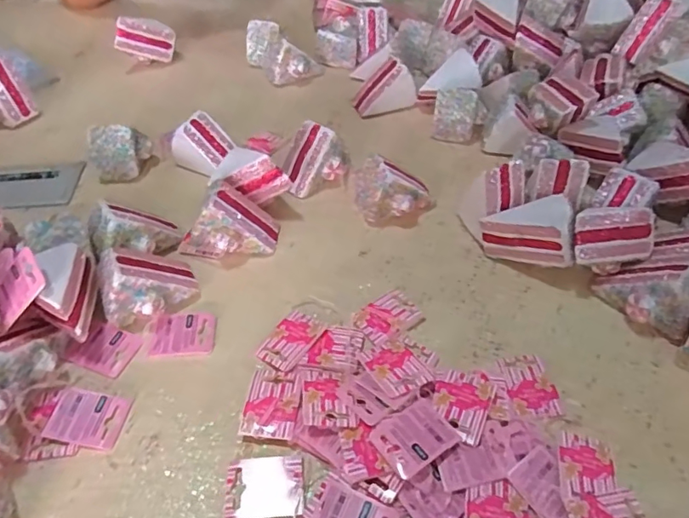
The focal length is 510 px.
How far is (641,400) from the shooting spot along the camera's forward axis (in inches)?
18.04

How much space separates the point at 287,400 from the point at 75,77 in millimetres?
726

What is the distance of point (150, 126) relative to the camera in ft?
2.57

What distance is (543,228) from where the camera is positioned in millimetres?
501

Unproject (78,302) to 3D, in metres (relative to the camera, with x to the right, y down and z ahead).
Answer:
(-0.243, 0.040, 0.467)

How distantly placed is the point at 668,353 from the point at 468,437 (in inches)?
9.03

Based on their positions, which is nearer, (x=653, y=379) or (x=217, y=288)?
(x=653, y=379)

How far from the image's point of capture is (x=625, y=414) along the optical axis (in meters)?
0.45

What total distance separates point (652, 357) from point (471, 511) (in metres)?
0.24

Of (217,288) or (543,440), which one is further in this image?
(217,288)

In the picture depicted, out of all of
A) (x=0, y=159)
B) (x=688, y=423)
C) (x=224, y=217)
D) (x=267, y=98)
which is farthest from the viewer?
(x=267, y=98)

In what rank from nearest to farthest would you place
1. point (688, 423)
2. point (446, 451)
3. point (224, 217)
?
point (446, 451)
point (688, 423)
point (224, 217)

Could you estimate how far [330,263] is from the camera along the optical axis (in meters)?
0.57

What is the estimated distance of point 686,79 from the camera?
67.7cm

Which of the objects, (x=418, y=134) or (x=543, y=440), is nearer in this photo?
(x=543, y=440)

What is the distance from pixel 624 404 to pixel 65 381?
1.659ft

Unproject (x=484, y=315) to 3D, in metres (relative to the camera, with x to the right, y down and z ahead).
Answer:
(0.142, 0.057, 0.518)

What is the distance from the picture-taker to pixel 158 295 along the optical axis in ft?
1.64

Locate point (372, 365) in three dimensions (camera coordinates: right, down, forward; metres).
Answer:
(0.025, 0.096, 0.458)

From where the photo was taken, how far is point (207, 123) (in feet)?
2.18

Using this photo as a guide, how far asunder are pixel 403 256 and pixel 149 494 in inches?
13.25

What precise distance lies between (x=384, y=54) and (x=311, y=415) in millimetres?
594

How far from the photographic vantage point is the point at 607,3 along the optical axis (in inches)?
29.38
